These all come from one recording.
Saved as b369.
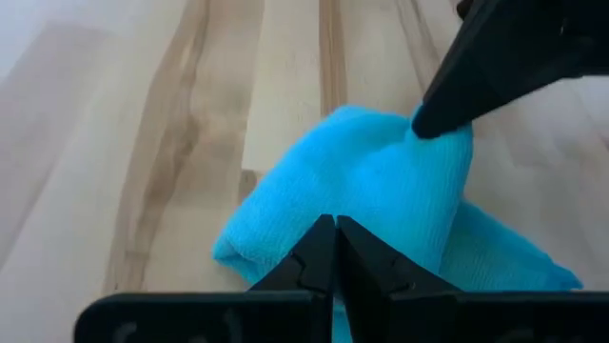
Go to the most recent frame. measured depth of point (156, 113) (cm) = 17.4
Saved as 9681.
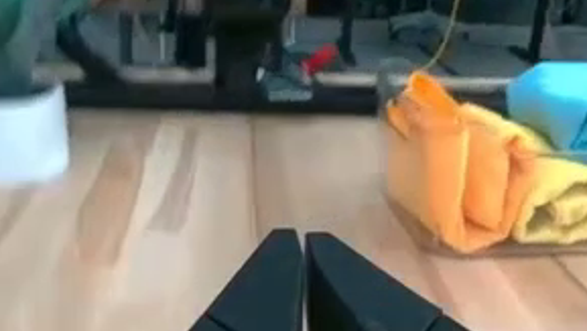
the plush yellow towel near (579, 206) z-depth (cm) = 49.4
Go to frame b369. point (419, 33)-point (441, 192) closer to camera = point (441, 192)
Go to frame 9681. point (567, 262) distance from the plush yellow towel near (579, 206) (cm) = 4.3
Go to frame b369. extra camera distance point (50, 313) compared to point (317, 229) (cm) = 2.8
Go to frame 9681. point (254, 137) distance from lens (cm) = 69.7
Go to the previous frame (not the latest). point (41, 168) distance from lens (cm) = 14.7
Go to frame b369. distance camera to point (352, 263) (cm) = 8.0
